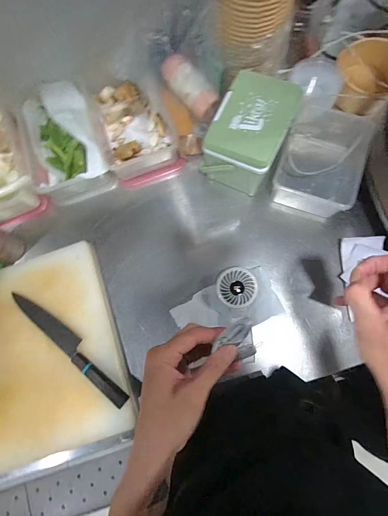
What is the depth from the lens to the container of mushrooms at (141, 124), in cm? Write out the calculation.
Opposite edges: (117, 83), (149, 172)
True span across the view ≈ 21.7 cm
Apparent span = √((149 − 117)² + (172 − 83)²) = 95 px
Focal length ≈ 290 px
Distance from the camera = focal length × true span ÷ apparent span = 290 × 21.7 ÷ 95 = 66.2 cm
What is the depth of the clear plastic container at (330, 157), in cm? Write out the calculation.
Opposite edges: (337, 110), (306, 213)
True span across the view ≈ 22.9 cm
Apparent span = √((337 − 306)² + (213 − 110)²) = 108 px
Distance from the camera = focal length × true span ÷ apparent span = 290 × 22.9 ÷ 108 = 61.5 cm
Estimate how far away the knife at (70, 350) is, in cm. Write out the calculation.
Opposite edges: (14, 292), (124, 404)
True span across the view ≈ 31.9 cm
Apparent span = √((124 − 14)² + (404 − 292)²) = 157 px
Distance from the camera = focal length × true span ÷ apparent span = 290 × 31.9 ÷ 157 = 58.9 cm
